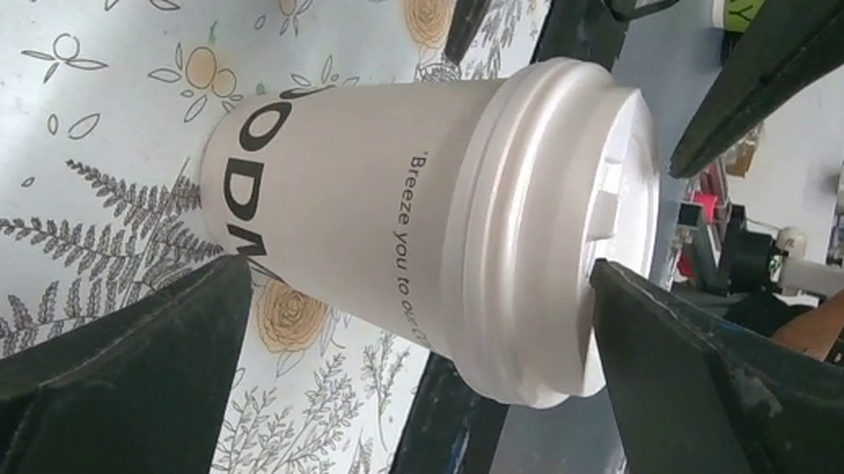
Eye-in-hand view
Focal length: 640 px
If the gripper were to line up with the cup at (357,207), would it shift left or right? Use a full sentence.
For alignment with the cup at (357,207), the direction of travel is left.

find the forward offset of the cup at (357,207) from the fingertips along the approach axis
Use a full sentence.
The forward distance from the fingertips along the tool axis to the cup at (357,207) is 0.7in.

